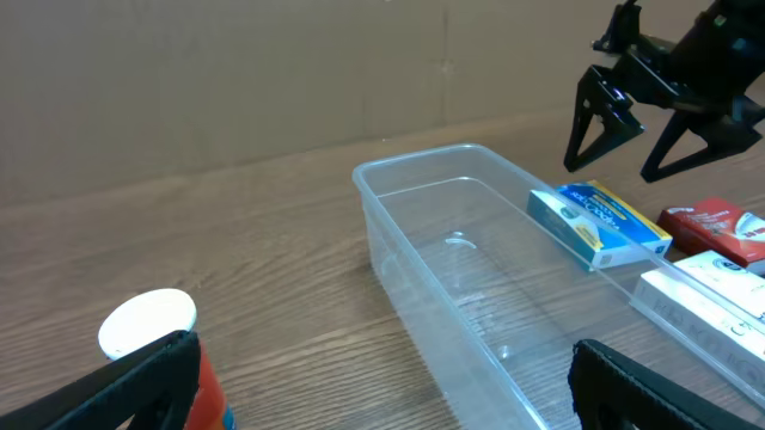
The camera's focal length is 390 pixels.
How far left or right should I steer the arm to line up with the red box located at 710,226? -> Right: 30.9 cm
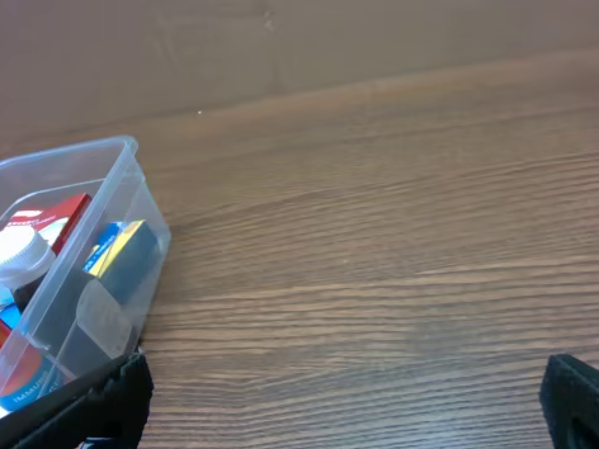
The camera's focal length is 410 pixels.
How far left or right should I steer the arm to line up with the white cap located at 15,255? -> Left: 17.4 cm
